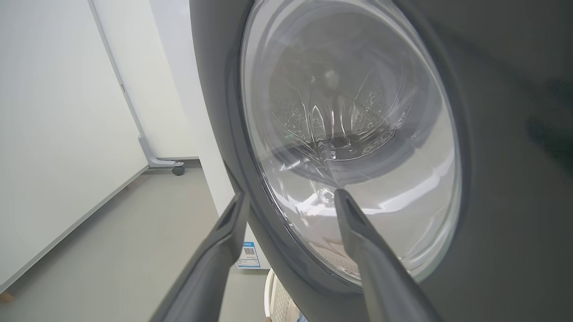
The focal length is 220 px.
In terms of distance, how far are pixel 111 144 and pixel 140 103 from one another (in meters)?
0.24

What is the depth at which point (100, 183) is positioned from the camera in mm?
930

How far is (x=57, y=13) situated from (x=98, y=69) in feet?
0.73

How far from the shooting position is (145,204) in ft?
3.13

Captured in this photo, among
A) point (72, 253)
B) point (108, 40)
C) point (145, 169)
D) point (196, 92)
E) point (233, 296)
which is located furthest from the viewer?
point (145, 169)

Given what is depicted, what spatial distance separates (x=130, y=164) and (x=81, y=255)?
0.49 m

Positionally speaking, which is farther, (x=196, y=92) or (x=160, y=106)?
(x=160, y=106)

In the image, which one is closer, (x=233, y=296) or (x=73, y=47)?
(x=233, y=296)

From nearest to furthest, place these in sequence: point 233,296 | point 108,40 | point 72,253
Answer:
1. point 233,296
2. point 72,253
3. point 108,40

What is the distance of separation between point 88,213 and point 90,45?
695 millimetres

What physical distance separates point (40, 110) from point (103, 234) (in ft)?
1.57

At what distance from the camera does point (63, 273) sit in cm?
66.1

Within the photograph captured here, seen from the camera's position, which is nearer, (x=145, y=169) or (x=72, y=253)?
(x=72, y=253)

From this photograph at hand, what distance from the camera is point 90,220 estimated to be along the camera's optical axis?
2.921ft

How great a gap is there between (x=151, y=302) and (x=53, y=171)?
617mm

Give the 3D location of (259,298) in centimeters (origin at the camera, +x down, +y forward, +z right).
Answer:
(31.8, 54.7, -6.1)

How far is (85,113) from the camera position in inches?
33.75

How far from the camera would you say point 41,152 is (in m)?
0.71

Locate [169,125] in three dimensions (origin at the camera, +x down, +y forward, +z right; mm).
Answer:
(-239, 1112, -579)

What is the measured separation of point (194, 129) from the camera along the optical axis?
39.1 centimetres

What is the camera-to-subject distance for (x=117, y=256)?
2.314ft

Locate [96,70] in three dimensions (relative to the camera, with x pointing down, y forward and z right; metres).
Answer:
(-0.430, 0.892, -0.789)

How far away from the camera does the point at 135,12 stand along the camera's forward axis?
85.8 centimetres
